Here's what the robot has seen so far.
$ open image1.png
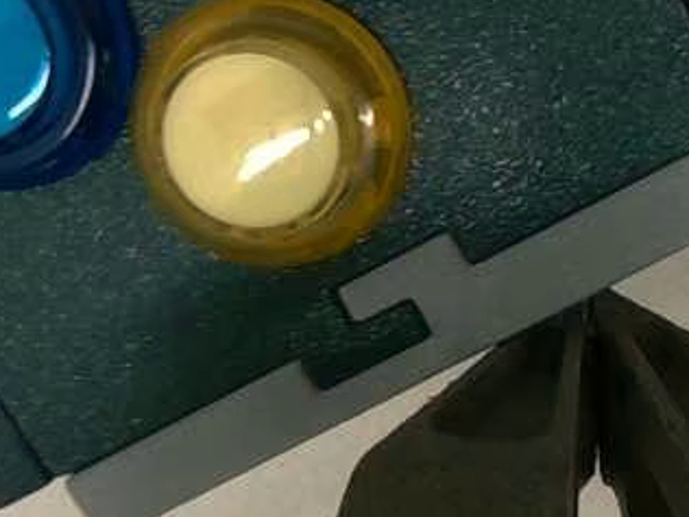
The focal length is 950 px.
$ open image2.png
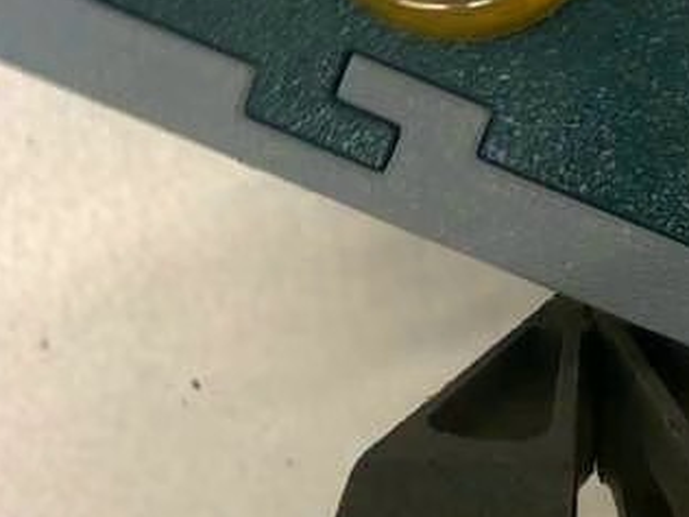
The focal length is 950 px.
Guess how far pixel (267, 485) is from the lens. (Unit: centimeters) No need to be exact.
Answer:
Along the camera's viewing axis, pixel (267, 485) is 22 cm out.
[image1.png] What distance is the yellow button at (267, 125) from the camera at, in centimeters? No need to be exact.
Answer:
Relative to the camera, the yellow button at (267, 125) sits at a depth of 11 cm.
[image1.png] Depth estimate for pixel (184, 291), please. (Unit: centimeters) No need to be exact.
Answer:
Seen from the camera, pixel (184, 291) lies at a depth of 13 cm.
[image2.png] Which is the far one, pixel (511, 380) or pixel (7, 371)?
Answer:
As for pixel (511, 380) and pixel (7, 371), the farther away is pixel (7, 371).
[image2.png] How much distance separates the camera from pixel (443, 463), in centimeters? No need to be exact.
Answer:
Seen from the camera, pixel (443, 463) lies at a depth of 9 cm.
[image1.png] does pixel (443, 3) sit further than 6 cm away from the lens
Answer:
Yes
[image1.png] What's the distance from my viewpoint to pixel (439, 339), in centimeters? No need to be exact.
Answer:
Pixel (439, 339) appears at a camera distance of 12 cm.
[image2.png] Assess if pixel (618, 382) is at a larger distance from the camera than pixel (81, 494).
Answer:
No
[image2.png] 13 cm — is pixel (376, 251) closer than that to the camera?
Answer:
No
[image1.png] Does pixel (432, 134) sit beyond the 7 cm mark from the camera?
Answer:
Yes
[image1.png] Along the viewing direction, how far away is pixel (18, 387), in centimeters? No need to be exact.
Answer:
The range from the camera to pixel (18, 387) is 14 cm.
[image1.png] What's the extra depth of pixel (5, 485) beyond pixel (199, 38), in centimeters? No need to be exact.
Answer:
Taking pixel (199, 38) as the reference, pixel (5, 485) is farther away by 3 cm.
